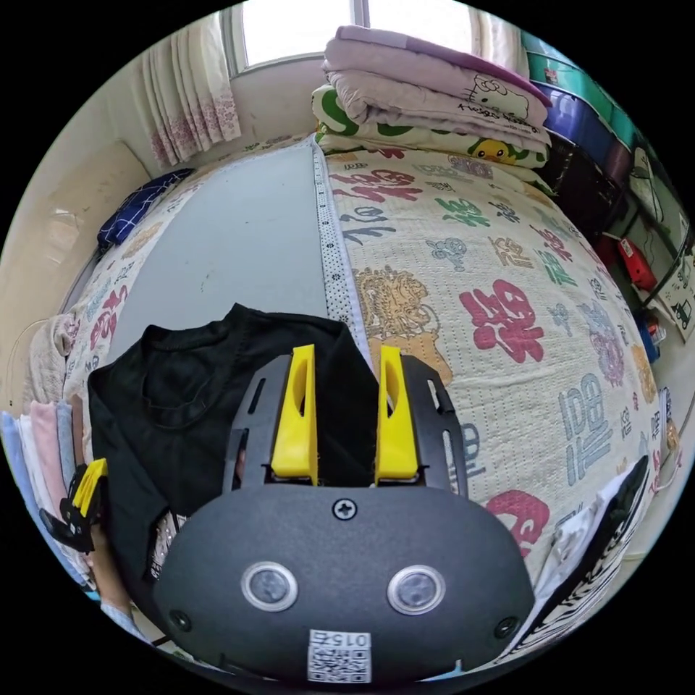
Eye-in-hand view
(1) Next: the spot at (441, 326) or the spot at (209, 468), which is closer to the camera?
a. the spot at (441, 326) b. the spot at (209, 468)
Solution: b
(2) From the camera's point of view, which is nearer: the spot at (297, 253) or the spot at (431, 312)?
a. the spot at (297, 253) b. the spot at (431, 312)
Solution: b
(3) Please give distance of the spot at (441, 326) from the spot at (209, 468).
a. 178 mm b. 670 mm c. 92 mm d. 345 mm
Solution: d
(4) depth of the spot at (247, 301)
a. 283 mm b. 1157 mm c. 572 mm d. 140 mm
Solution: a
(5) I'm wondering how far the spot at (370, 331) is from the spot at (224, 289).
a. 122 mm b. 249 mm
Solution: b
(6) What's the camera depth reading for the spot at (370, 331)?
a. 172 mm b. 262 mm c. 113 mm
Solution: b
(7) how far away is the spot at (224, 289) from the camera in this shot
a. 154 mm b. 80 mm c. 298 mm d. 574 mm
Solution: c
